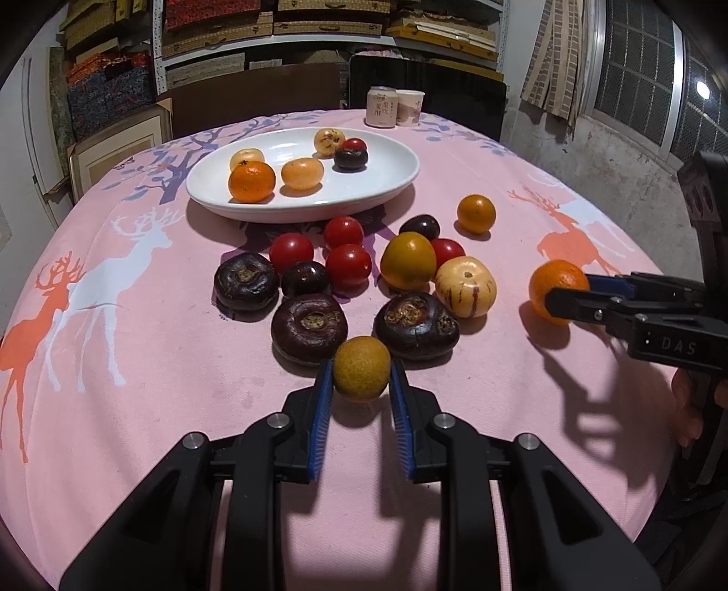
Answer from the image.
1. So how far away from us is the point at (202, 93) in this picture (millimetres)? Digits only.
875
2. what is distance of the point at (256, 365) to the camera
Give it in millimetres. Digits only.
144
3. Which is farther away in this picture, the point at (308, 466) or the point at (579, 177)?
point at (579, 177)
4. Give the depth of the point at (139, 158) relative to the camera. Give it in millimetres. Digits only.
409
